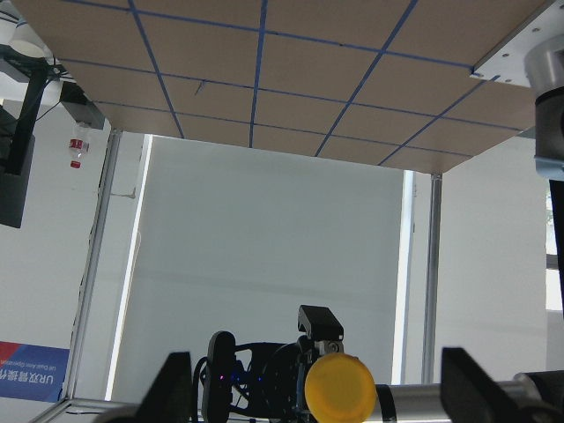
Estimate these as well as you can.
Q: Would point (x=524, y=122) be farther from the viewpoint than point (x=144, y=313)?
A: No
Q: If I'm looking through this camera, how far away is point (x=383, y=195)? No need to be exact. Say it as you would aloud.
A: Two hundred fifty-five centimetres
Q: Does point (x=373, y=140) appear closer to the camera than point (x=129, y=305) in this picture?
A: Yes
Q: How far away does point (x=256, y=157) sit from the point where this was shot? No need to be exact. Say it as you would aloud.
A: Two hundred fifty-four centimetres
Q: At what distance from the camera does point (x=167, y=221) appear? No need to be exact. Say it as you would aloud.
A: Two hundred forty-seven centimetres
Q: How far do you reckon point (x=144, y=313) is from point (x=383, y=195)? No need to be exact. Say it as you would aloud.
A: One hundred sixty centimetres
